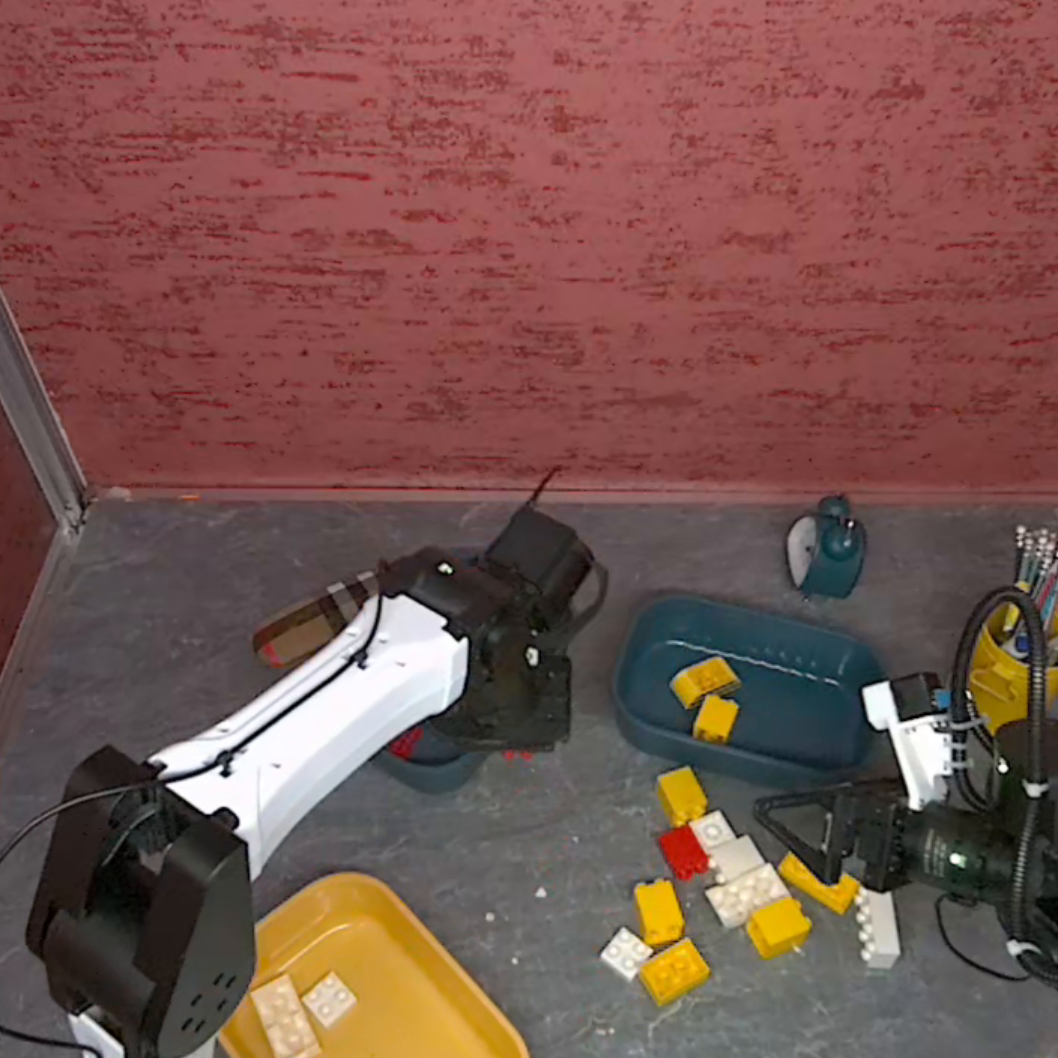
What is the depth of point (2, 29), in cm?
88.8
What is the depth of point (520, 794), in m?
1.006
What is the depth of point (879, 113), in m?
0.935
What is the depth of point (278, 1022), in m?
0.850
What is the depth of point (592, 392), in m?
1.167
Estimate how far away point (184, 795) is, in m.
0.498
